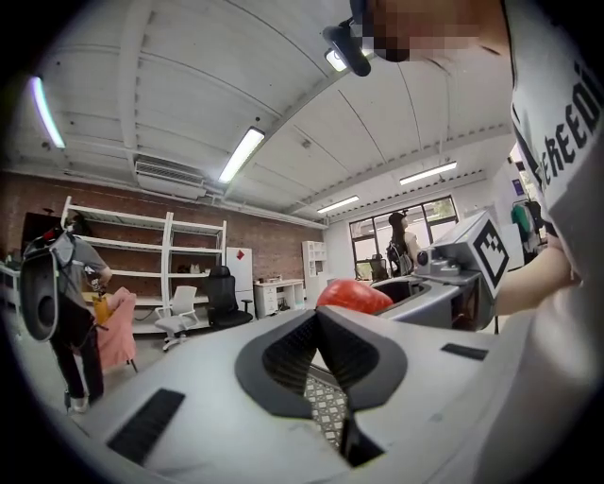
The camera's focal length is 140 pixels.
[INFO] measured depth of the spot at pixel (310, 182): 2.814 m.
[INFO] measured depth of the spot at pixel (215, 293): 1.680 m.
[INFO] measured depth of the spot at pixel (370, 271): 3.961 m.
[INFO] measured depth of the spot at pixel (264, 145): 1.555 m.
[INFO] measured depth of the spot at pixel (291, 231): 4.091 m.
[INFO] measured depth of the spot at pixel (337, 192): 2.924 m.
